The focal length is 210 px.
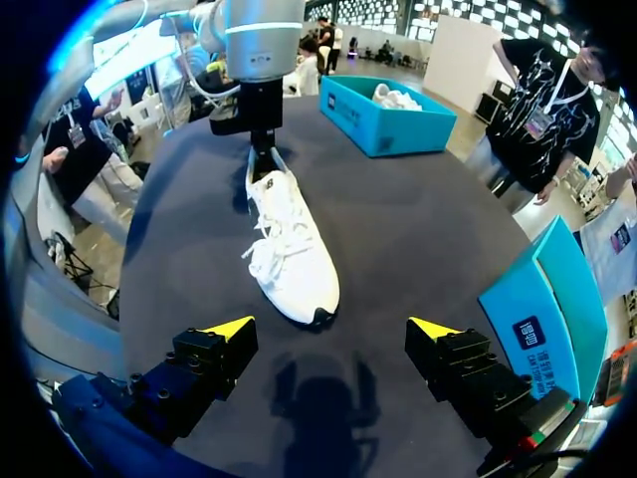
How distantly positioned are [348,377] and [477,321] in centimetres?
23.5

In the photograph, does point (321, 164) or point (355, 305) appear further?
point (321, 164)

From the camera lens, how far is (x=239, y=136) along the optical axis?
539 millimetres

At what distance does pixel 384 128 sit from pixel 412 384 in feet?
1.68

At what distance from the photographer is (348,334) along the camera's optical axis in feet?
0.88

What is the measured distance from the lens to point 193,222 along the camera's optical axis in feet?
1.15

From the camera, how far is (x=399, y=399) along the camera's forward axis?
216mm

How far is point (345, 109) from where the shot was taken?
1.658 ft

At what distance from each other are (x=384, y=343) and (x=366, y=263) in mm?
128

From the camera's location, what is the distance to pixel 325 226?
0.37m

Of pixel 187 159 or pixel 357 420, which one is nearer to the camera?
pixel 357 420

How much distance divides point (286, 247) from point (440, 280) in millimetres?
258

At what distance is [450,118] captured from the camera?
46.0 cm

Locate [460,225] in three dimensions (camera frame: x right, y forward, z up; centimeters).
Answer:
(27.9, 39.6, 4.2)

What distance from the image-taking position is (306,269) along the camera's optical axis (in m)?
0.24

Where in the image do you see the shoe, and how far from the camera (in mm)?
[290, 250], 241 mm

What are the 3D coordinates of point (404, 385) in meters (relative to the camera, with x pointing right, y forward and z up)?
(0.098, 0.228, -0.193)

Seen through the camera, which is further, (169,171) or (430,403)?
(169,171)
